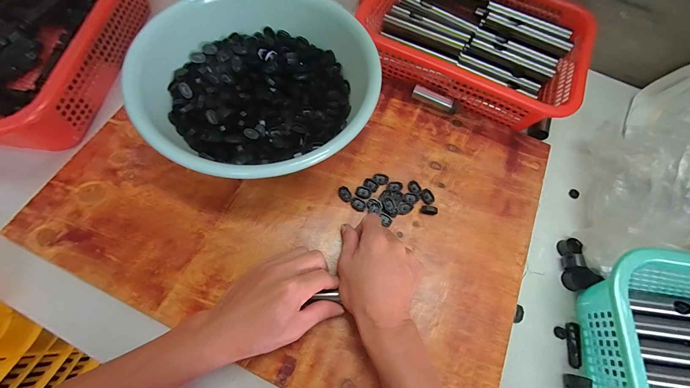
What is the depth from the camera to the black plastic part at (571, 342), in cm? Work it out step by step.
Edges: (569, 322), (573, 368)
Real size across the view ≈ 5.7 cm
Size in pixels = √((573 − 569)² + (368 − 322)²) = 46 px
Focal length ≈ 310 px
Distance from the camera = focal length × real size / size in pixels = 310 × 5.7 / 46 = 38.4 cm
